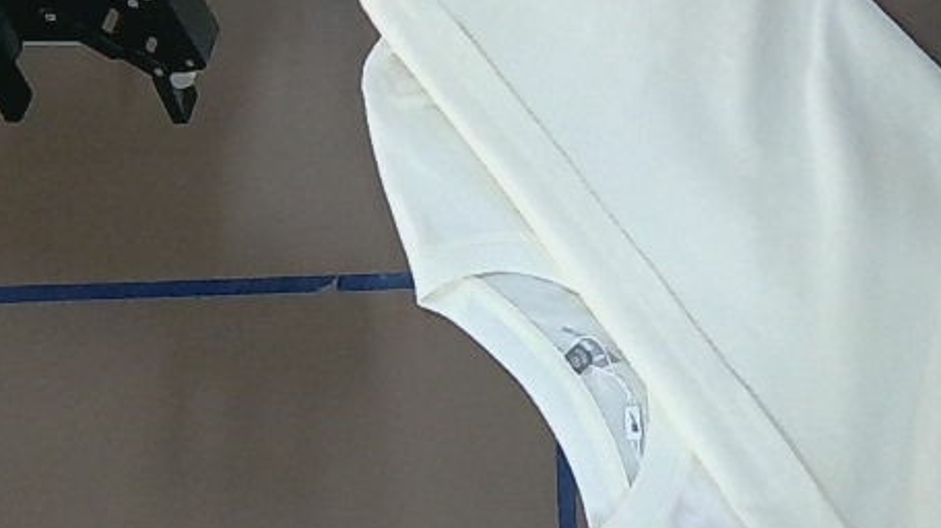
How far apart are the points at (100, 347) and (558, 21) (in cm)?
32.6
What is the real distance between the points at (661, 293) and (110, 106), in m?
0.35
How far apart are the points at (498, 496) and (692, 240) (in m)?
0.18
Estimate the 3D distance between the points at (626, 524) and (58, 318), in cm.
34.3
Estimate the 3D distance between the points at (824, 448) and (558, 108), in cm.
25.4
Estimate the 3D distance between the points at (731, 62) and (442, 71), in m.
0.18
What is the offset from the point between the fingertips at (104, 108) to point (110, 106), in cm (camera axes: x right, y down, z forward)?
-3.9, 0.0, 11.0
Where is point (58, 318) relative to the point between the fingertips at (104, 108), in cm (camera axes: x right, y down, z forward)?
-4.7, 12.0, 5.4
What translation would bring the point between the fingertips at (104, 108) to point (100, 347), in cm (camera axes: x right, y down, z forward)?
-2.1, 13.6, 4.9
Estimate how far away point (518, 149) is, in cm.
85.8
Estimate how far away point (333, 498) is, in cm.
77.8
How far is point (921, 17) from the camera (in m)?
0.92
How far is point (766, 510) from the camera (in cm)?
77.2
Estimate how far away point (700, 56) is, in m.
0.88
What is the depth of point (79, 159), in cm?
84.9
